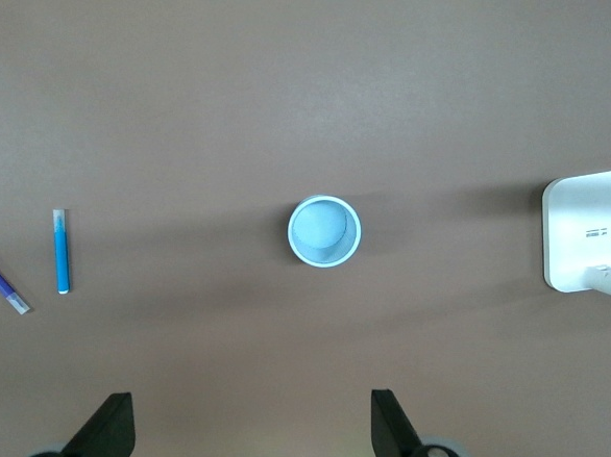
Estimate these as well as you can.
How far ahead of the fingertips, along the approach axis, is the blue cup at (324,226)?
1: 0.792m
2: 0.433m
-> 2
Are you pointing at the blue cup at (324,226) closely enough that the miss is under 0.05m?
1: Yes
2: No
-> 2
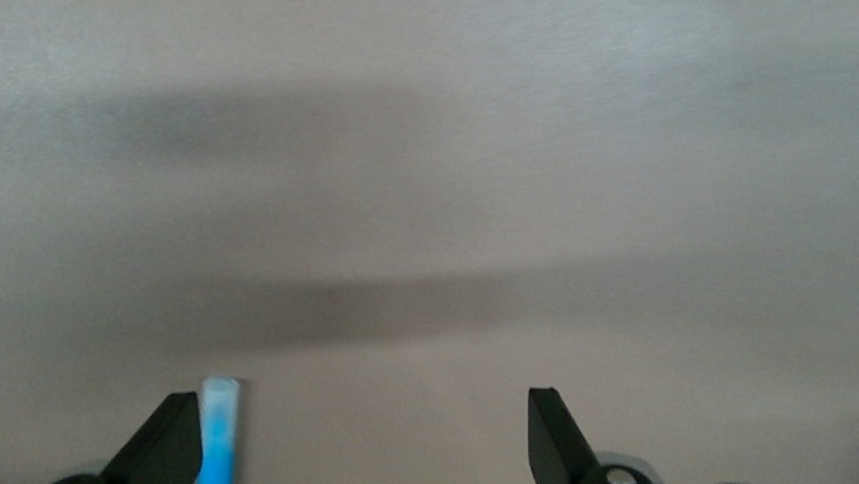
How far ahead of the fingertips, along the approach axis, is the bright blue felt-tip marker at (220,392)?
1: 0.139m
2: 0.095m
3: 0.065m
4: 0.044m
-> 2
